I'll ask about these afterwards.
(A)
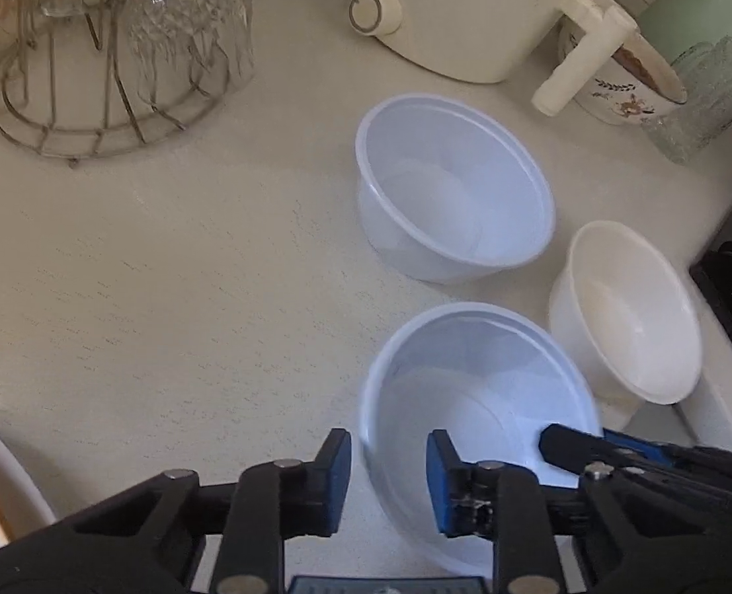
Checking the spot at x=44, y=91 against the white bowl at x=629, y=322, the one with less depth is the spot at x=44, y=91.
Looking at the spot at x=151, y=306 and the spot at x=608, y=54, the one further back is the spot at x=608, y=54.
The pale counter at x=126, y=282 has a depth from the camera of 21 cm.
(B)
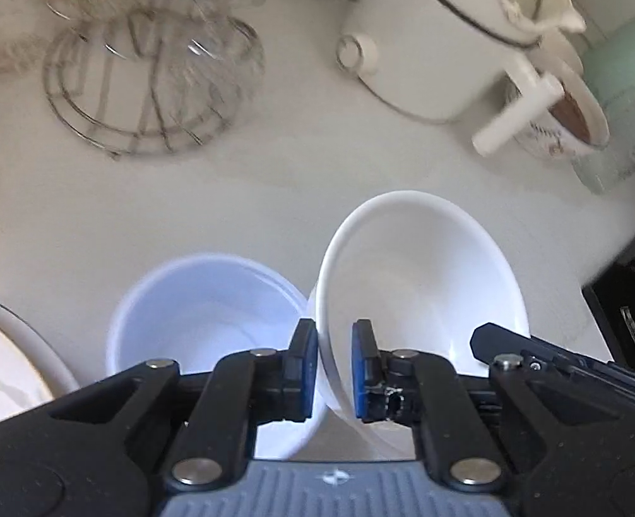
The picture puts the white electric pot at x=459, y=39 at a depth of 36 cm.
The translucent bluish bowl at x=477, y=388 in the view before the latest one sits 22 cm from the camera.
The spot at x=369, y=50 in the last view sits 40 cm from the camera.
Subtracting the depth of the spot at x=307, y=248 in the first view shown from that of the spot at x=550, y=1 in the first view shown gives 4 cm.
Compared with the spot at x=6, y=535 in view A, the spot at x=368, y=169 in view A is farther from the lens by 12 cm.
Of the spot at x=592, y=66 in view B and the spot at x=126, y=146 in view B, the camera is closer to the spot at x=126, y=146 in view B.
